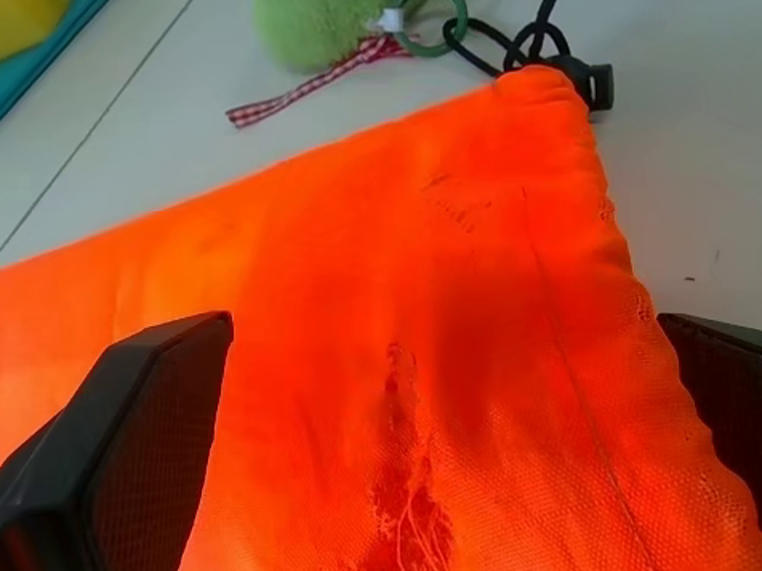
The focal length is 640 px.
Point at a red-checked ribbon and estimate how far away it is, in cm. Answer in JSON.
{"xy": [375, 48], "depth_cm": 19.8}
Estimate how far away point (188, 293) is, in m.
0.143
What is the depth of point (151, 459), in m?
0.072
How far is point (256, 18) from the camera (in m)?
0.208
